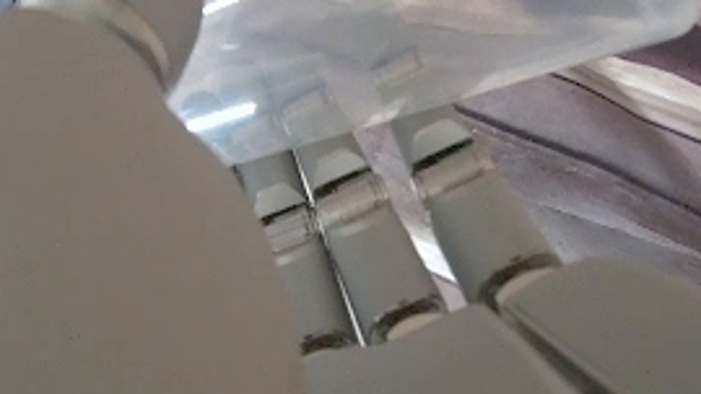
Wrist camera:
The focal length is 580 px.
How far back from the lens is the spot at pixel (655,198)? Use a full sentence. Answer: From the lens, the spot at pixel (655,198) is about 0.472 m away.
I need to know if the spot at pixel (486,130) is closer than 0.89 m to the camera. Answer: Yes
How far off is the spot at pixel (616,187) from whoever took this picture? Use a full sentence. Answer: The camera is separated from the spot at pixel (616,187) by 0.473 m.
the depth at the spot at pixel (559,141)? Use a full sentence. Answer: In this image, the depth of the spot at pixel (559,141) is roughly 0.481 m.
